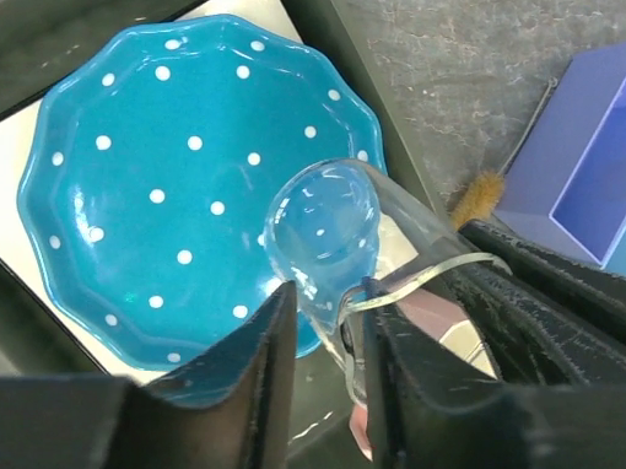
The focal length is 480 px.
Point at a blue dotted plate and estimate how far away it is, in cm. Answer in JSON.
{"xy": [171, 140], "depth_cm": 26.1}
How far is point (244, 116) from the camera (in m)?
0.272
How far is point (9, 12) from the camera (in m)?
0.221
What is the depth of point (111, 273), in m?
0.258
